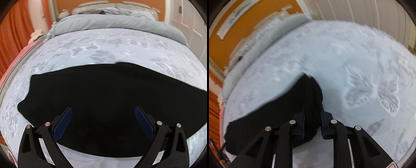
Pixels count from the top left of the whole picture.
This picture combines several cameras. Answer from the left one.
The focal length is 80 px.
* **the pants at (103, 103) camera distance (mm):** 160
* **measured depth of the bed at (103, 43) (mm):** 373
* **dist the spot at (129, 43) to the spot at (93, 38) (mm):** 234
